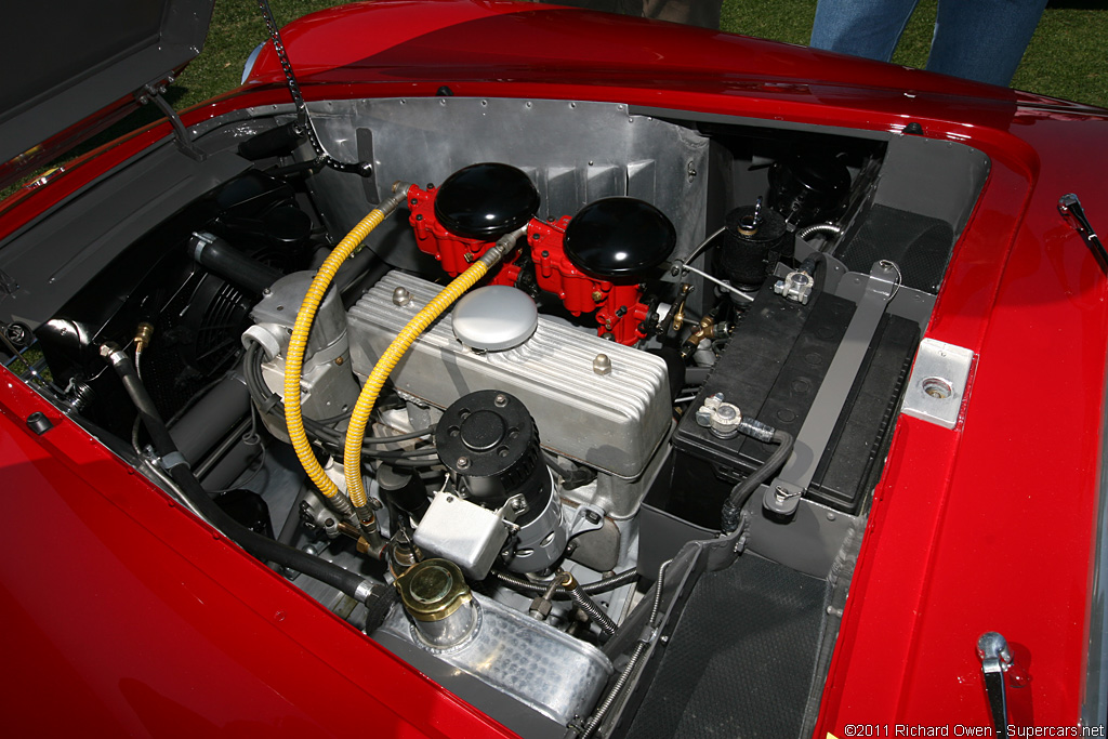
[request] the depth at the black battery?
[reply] 92.5 cm
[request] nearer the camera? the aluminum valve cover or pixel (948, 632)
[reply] pixel (948, 632)
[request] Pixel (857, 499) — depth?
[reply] 83.5 cm
